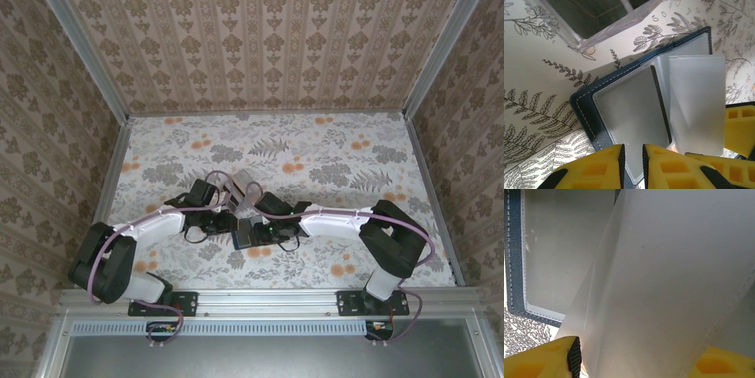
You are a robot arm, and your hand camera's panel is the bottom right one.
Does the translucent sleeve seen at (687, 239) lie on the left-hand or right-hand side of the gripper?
right
